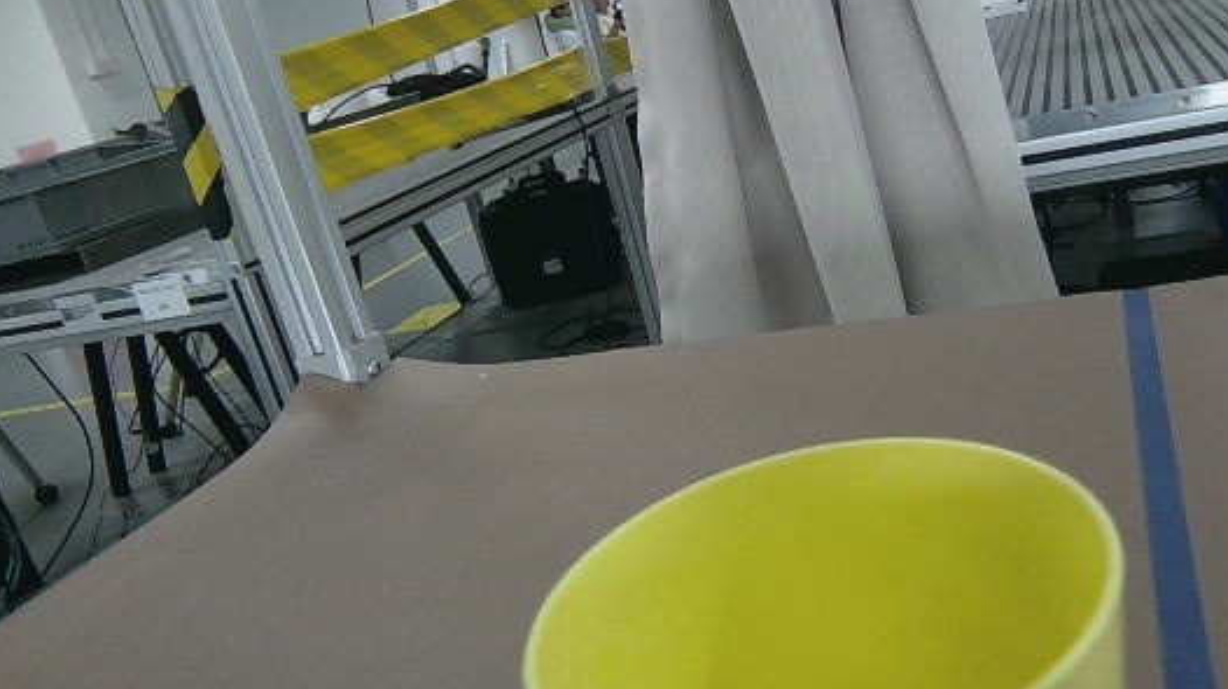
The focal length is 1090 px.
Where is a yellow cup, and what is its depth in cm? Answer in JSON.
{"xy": [843, 650], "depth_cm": 18.3}
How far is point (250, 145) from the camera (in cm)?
53.2
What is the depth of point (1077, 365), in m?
0.401
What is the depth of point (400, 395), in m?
0.556
